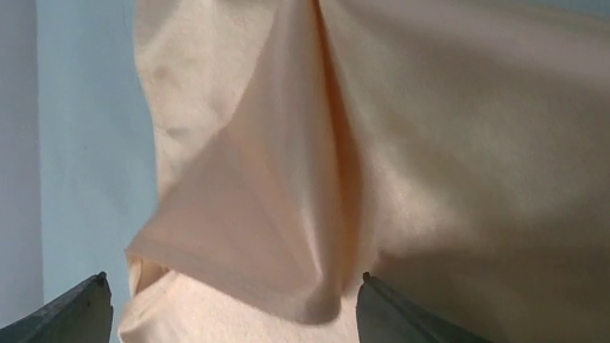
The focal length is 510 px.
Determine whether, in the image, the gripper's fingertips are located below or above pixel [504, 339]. above
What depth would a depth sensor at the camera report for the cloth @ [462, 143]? 12.0 cm
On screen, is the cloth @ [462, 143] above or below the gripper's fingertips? above
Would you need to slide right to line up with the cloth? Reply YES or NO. YES
